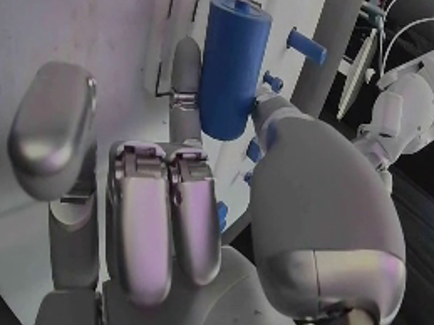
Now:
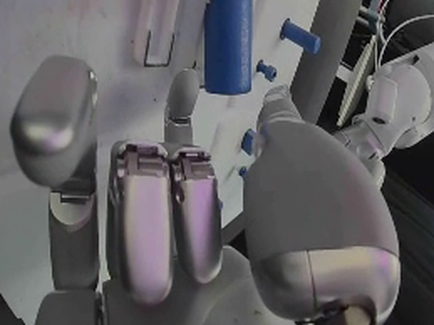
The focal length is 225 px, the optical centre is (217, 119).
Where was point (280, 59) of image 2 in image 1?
[286, 69]
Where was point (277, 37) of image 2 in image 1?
[283, 47]
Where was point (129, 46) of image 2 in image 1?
[139, 75]
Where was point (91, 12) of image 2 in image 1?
[98, 46]
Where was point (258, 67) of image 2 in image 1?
[265, 78]
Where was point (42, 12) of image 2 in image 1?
[48, 51]
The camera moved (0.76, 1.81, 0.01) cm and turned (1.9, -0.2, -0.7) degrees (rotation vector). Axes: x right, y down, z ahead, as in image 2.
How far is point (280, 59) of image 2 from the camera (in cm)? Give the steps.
Match in image 1: (286, 69)
Lens distortion: too large to triangulate
Depth ≈ 27.1 cm
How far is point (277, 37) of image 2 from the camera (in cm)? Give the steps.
Match in image 1: (283, 47)
Lens distortion: too large to triangulate
Depth ≈ 24.0 cm
